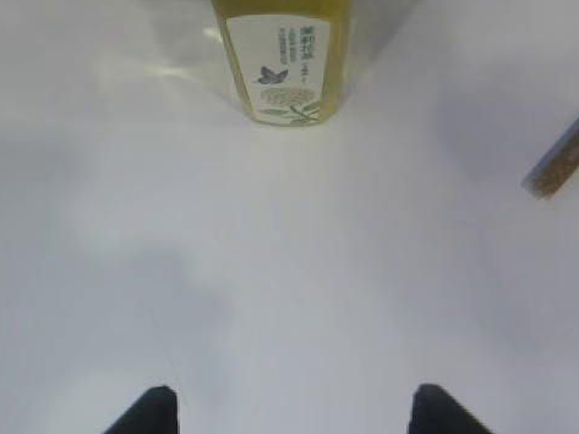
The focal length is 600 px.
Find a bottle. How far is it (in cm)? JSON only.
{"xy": [284, 40], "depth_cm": 25.9}
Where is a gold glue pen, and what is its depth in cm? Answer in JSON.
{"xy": [564, 160], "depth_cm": 34.8}
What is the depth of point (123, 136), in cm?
37.2
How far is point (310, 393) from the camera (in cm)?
34.8
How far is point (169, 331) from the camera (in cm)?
35.6
